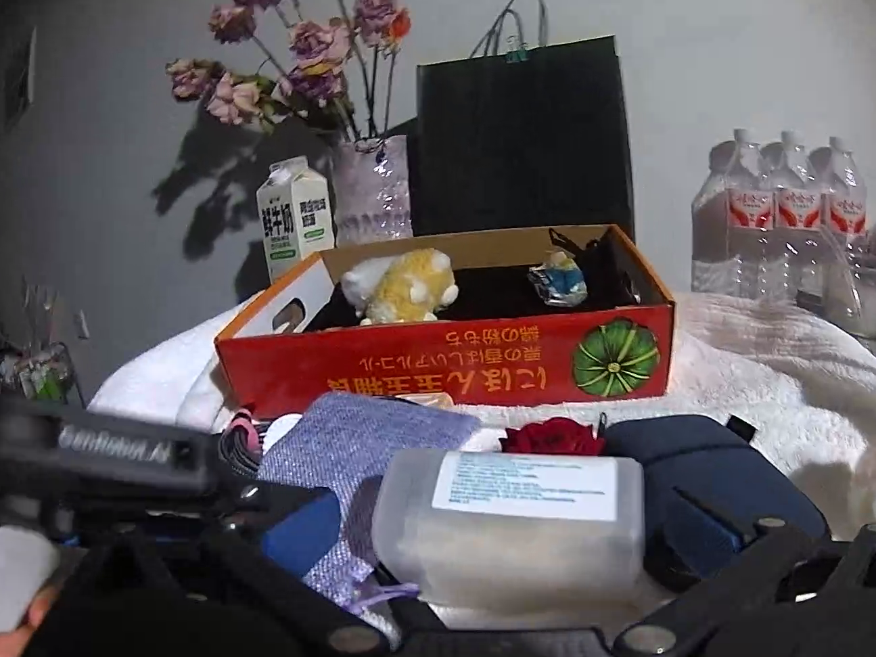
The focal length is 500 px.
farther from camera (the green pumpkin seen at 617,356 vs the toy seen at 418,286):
toy
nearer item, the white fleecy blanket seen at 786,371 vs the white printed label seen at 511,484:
white printed label
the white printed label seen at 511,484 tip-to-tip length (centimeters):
5.7
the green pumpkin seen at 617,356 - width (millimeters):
58
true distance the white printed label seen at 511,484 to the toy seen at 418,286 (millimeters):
286
